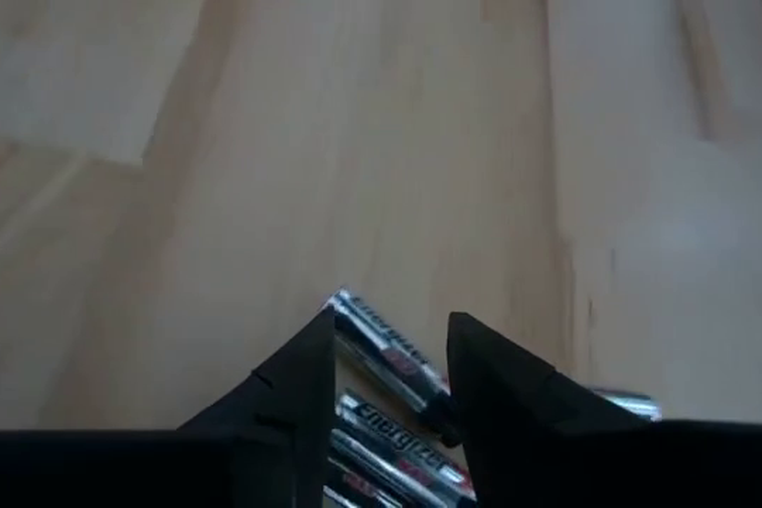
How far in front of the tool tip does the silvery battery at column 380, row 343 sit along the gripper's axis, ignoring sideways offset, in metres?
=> 0.010 m.
